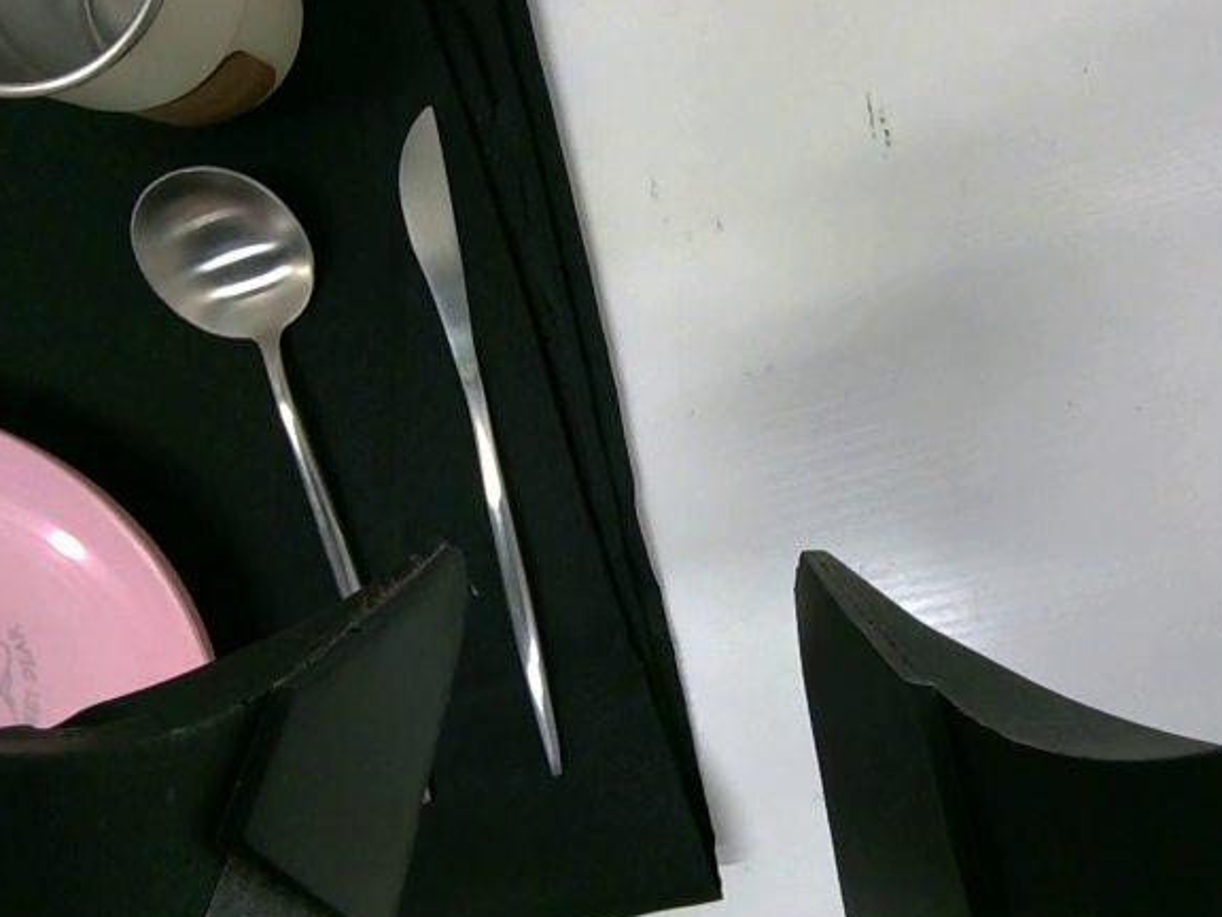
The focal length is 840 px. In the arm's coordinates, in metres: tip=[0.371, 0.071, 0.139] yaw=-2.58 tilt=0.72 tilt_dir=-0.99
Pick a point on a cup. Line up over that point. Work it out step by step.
Cup: at (185, 43)
Spot straight below the gripper: (652, 466)
Error right in the image: about -0.103 m
Error up in the image: about 0.106 m
Image right, in the arm's axes = (cos(yaw), sin(yaw)) = (cos(-2.58), sin(-2.58)) = (-0.846, -0.533)
Image up, in the arm's axes = (-sin(yaw), cos(yaw)) = (0.533, -0.846)
Move = error right * image right + error up * image up = -0.103 * (-0.846, -0.533) + 0.106 * (0.533, -0.846) = (0.144, -0.035) m
New position = tip + move = (0.371, 0.071) + (0.144, -0.035) = (0.515, 0.036) m
Distance to move = sqrt(0.144^2 + (-0.035)^2) = 0.148 m
Lined up to begin with (within 0.02 m)? 0.148 >= 0.02, so no
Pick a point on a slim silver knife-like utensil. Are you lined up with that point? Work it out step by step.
Slim silver knife-like utensil: at (425, 198)
Spot straight below the gripper: (652, 466)
Error right in the image: about -0.068 m
Error up in the image: about 0.083 m
Image right, in the arm's axes = (cos(yaw), sin(yaw)) = (cos(-2.58), sin(-2.58)) = (-0.846, -0.533)
Image up, in the arm's axes = (-sin(yaw), cos(yaw)) = (0.533, -0.846)
Move = error right * image right + error up * image up = -0.068 * (-0.846, -0.533) + 0.083 * (0.533, -0.846) = (0.102, -0.034) m
New position = tip + move = (0.371, 0.071) + (0.102, -0.034) = (0.473, 0.037) m
Distance to move = sqrt(0.102^2 + (-0.034)^2) = 0.108 m
Lined up (within 0.02 m)? 0.108 >= 0.02, so no
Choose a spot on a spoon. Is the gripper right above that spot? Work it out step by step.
Spoon: at (223, 251)
Spot straight below the gripper: (652, 466)
Error right in the image: about -0.123 m
Error up in the image: about 0.066 m
Image right, in the arm's axes = (cos(yaw), sin(yaw)) = (cos(-2.58), sin(-2.58)) = (-0.846, -0.533)
Image up, in the arm's axes = (-sin(yaw), cos(yaw)) = (0.533, -0.846)
Move = error right * image right + error up * image up = -0.123 * (-0.846, -0.533) + 0.066 * (0.533, -0.846) = (0.139, 0.010) m
New position = tip + move = (0.371, 0.071) + (0.139, 0.010) = (0.510, 0.081) m
Distance to move = sqrt(0.139^2 + 0.010^2) = 0.139 m
Lined up (within 0.02 m)? 0.139 >= 0.02, so no
